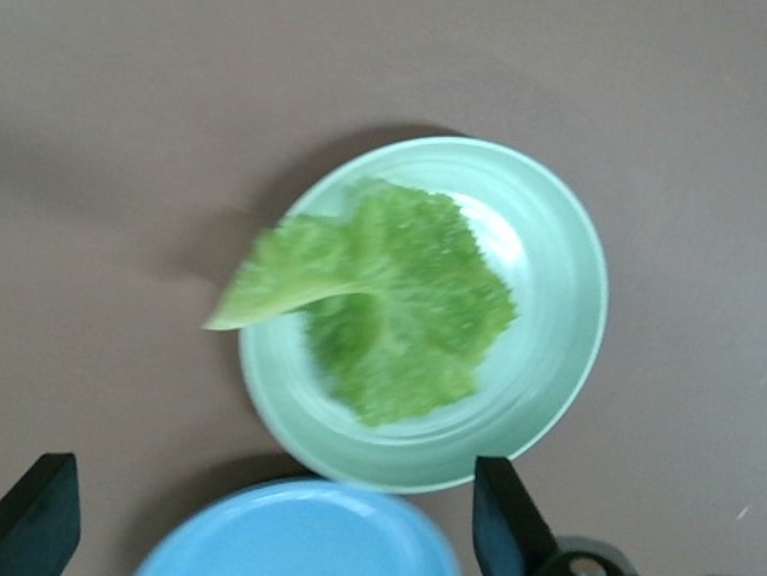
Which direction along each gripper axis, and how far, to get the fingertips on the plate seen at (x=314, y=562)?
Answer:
8 mm to the right, 150 mm down, 222 mm forward
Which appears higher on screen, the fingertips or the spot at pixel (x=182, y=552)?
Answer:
the fingertips
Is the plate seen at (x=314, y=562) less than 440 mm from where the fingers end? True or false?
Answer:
true
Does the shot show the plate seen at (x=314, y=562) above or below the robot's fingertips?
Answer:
below
